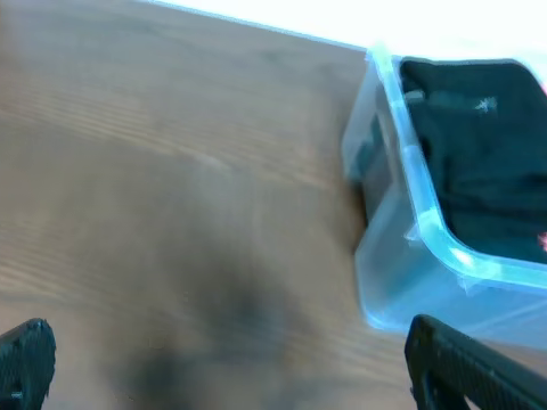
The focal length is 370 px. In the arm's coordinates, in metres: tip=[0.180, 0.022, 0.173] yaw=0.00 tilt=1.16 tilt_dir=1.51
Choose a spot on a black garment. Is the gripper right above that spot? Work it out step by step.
Black garment: pixel (501, 144)
Where the gripper would land: below the picture
Gap right in the picture ≈ 0.187 m
Gap up in the picture ≈ 0.149 m
Picture right, in the arm's axes = (cos(yaw), sin(yaw)) = (cos(0.00), sin(0.00)) = (1.000, 0.000)
Picture up, in the arm's axes = (-sin(yaw), cos(yaw)) = (0.000, 1.000)
Move = gap right × picture right + gap up × picture up = 0.187 × (1.000, 0.000) + 0.149 × (0.000, 1.000) = (0.187, 0.149) m
Target = tip + move = (0.180, 0.022) + (0.187, 0.149) = (0.367, 0.171) m
Distance to move = √(0.187² + 0.149²) = 0.239 m
Lined up (within 0.02 m)? 0.239 ≥ 0.02, so no
